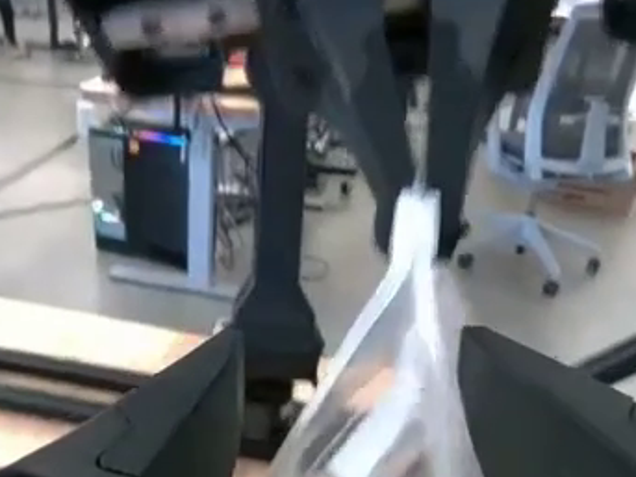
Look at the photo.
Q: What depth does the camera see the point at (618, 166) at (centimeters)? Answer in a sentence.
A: The point at (618, 166) has a depth from the camera of 243cm.
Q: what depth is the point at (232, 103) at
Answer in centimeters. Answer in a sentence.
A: In this image, the depth of the point at (232, 103) is roughly 191cm.
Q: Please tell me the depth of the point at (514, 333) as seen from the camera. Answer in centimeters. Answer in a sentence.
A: From the look of it, the point at (514, 333) is 224cm from the camera.
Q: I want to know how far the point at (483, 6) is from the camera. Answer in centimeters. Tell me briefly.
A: Measured from the camera, the point at (483, 6) is 13cm away.
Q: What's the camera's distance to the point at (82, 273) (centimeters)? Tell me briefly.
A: The point at (82, 273) lies at roughly 229cm from the camera.
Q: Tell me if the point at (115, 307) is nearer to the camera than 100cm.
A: Nope
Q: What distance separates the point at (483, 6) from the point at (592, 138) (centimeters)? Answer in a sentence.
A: The direct distance between the point at (483, 6) and the point at (592, 138) works out to 247cm.
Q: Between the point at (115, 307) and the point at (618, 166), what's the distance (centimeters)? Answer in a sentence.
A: Measured in 3D, the distance from the point at (115, 307) to the point at (618, 166) is 201cm.
